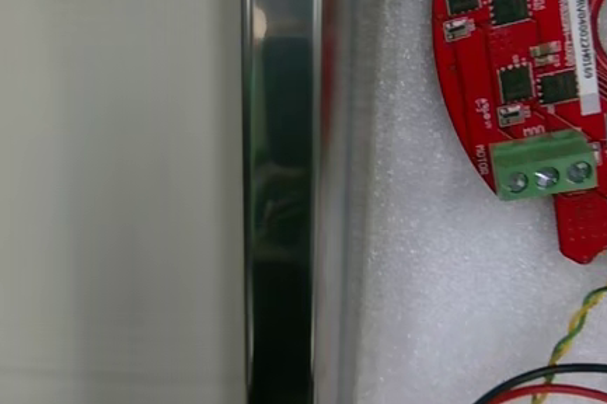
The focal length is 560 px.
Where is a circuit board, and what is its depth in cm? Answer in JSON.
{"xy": [527, 56], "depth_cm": 10.0}
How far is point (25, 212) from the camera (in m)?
0.12
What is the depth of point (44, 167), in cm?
11.9
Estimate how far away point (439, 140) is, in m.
0.11
